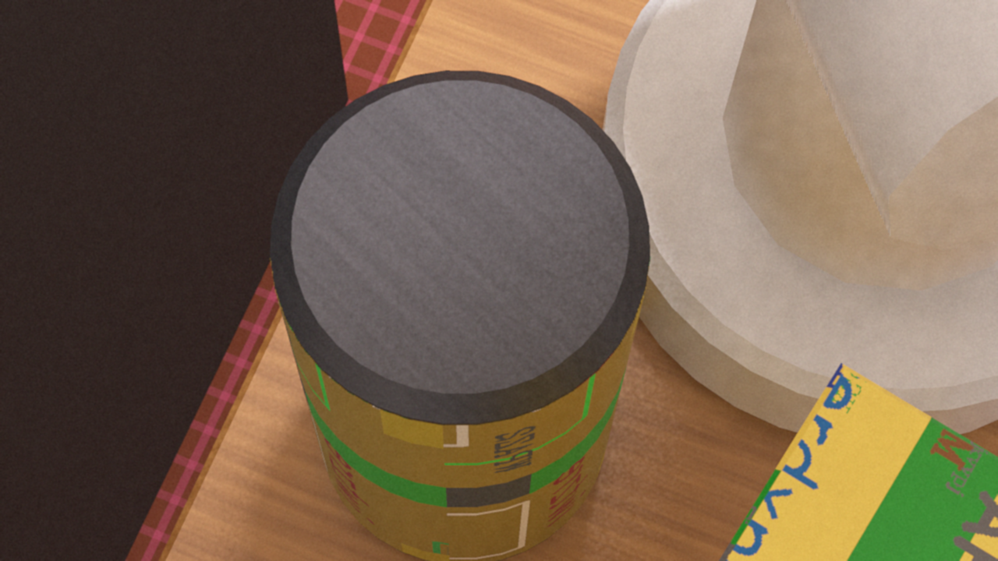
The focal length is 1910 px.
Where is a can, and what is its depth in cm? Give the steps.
Pixel: (461, 307)
Endpoints: (272, 270), (628, 357)
Size in pixels = √((628 - 272)² + (357 - 270)²) = 366 px
Real size ≈ 6.5 cm
Depth = focal length × real size / size in pixels = 1910 × 6.5 / 366 = 33.9 cm
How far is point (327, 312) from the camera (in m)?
0.321
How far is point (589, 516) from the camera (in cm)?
43.4
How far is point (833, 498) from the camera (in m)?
0.242
